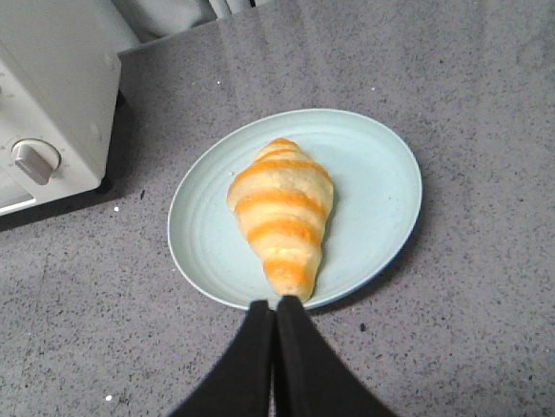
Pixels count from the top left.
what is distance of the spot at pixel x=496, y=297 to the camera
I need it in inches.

Roughly 11.5 in from the viewpoint.

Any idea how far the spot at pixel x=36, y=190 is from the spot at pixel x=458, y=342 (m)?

I get 0.363 m.

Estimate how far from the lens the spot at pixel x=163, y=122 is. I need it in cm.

51.4 cm.

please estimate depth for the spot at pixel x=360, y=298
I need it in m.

Roughly 0.317 m from the viewpoint.

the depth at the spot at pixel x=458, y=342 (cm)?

It's roughly 28.2 cm from the lens.

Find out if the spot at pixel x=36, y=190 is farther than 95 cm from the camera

No.

